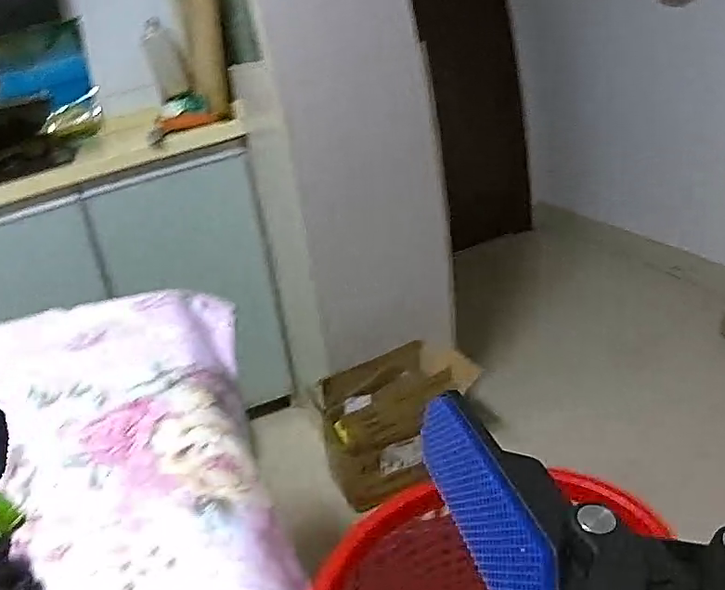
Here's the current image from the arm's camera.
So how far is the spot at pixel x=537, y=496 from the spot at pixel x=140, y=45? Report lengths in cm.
176.7
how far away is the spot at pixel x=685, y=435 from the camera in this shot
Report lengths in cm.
119.5
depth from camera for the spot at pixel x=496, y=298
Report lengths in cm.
194.1
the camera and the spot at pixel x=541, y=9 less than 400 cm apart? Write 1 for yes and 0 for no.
1
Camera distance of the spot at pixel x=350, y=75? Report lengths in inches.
39.4
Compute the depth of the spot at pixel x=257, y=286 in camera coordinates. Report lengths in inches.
53.4
